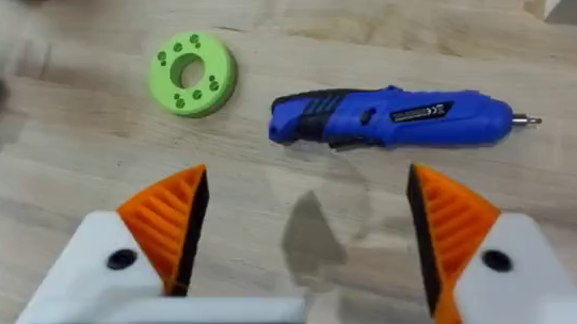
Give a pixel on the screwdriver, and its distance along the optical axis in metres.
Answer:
(396,116), 0.317 metres

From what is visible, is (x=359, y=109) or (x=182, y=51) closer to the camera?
(x=359, y=109)

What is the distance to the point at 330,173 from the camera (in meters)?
0.365

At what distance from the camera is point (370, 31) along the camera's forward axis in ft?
1.239

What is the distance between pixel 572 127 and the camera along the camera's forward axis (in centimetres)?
32.5

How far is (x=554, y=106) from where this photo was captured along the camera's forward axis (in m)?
0.331

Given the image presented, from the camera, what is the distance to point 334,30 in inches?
15.19

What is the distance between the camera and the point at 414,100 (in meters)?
0.319

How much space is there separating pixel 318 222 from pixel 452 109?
0.152 m

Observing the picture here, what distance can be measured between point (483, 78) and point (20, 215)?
0.494 metres

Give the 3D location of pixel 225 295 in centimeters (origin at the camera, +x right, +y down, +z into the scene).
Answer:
(-5.8, 12.4, 36.7)

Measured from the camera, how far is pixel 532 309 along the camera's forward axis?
102mm

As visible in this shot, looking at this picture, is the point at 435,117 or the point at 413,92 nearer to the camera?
the point at 435,117

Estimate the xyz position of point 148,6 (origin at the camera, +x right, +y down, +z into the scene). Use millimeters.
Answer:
(-157, -175, 439)

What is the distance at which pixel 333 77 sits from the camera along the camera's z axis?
379 mm

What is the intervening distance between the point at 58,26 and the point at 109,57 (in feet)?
0.280

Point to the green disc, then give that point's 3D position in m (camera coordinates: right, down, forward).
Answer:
(193,73), at (-0.099, -0.094, 0.410)

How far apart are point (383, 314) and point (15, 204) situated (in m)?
0.403

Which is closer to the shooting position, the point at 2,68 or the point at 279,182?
the point at 279,182
